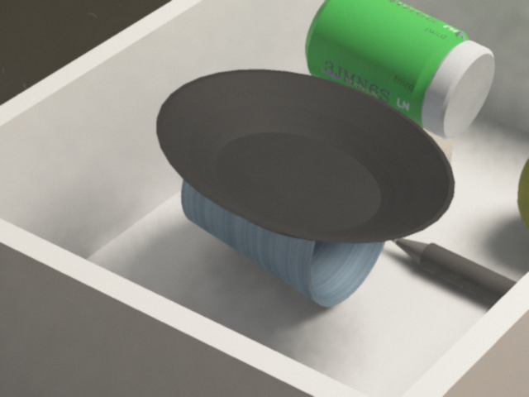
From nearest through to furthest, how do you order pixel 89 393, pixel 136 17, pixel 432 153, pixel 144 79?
1. pixel 89 393
2. pixel 432 153
3. pixel 144 79
4. pixel 136 17

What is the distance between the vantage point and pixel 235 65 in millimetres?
1030

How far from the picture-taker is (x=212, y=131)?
2.895 feet

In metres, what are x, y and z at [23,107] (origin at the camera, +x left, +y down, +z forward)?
(0.123, -0.047, 0.886)

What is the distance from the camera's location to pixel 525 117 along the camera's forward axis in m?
1.075

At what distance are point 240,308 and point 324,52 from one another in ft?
0.502

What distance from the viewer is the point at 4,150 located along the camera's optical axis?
34.69 inches

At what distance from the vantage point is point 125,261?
972mm

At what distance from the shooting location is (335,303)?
3.063 ft

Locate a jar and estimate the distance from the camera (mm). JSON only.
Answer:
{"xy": [402, 61], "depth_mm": 949}

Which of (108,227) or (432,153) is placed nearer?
(432,153)

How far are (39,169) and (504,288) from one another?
0.839 feet

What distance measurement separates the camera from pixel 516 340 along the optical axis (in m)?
0.751

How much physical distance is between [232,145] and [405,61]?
12.3 cm

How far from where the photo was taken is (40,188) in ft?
3.009

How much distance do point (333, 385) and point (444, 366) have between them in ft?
0.157

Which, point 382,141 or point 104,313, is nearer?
point 104,313

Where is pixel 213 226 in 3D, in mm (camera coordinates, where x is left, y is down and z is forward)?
(28, 15, 940)
